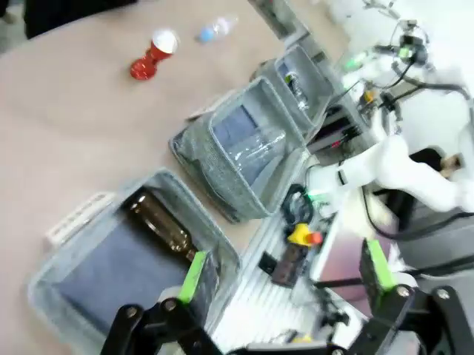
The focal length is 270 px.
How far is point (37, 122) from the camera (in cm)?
33.5
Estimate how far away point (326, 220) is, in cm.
104.1
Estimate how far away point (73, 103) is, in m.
0.385
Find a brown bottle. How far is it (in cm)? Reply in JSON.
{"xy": [147, 207], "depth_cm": 37.9}
